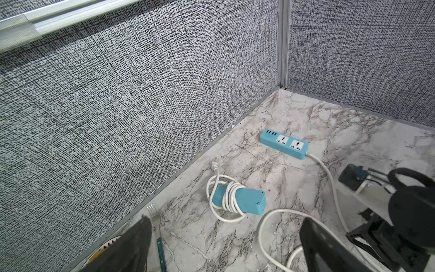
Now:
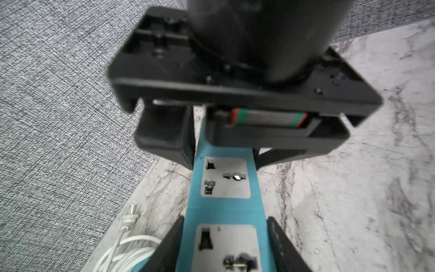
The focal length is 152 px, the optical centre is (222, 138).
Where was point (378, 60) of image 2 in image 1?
[394, 141]
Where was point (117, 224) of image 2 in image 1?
[198, 164]
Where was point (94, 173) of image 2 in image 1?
[192, 127]
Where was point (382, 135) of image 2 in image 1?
hidden
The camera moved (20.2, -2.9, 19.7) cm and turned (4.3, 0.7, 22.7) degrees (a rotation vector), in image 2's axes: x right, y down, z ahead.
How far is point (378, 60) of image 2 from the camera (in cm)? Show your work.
In image 1: (394, 141)
Lens distortion: small, but non-square pixels can throw off triangulation
Estimated depth ≈ 26.1 cm
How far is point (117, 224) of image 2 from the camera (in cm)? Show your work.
In image 1: (198, 164)
Lens distortion: small, but non-square pixels can throw off triangulation
Estimated depth ≈ 35.6 cm
